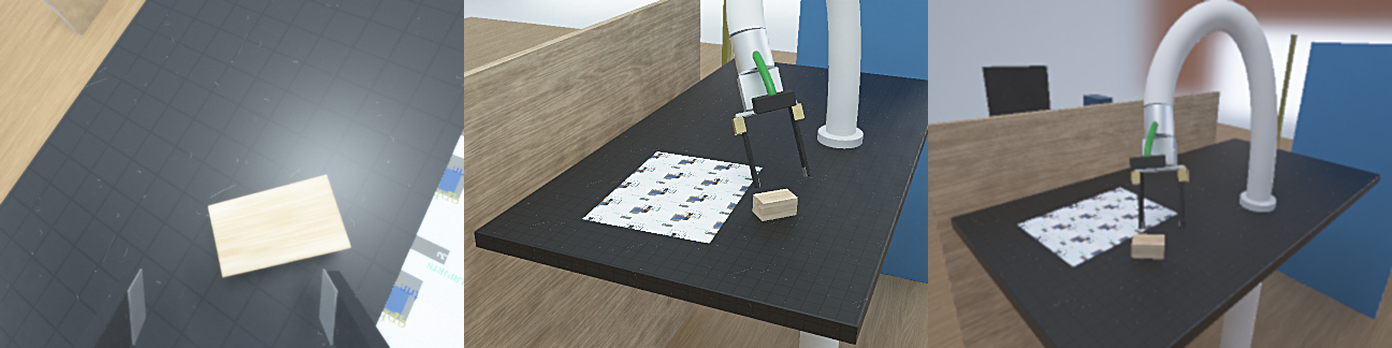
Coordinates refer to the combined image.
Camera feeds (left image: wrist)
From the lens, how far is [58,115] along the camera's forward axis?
1349mm

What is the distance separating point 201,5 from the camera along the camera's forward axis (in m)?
0.214

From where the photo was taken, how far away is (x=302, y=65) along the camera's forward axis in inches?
7.35

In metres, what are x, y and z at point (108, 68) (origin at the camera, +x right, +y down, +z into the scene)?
(-0.095, -0.081, 0.217)

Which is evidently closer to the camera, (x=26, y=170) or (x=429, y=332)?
(x=429, y=332)

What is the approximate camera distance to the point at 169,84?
0.666 ft

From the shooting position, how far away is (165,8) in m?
0.220

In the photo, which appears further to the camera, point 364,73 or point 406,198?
point 364,73

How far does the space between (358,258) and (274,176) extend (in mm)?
65

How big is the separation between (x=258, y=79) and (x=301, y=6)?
2.46 inches

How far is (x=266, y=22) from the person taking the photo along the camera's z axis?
20.0 centimetres

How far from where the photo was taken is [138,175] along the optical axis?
19.0 centimetres

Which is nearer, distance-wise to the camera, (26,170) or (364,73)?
(364,73)

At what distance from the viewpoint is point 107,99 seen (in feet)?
0.689

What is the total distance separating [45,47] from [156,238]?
1735mm

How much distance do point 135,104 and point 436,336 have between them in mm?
223

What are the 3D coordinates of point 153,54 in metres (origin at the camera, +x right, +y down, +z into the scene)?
(-0.058, -0.089, 0.212)

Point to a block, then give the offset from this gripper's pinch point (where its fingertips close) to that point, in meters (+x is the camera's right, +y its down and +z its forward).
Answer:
[278,226], offset (0.022, -0.027, 0.012)
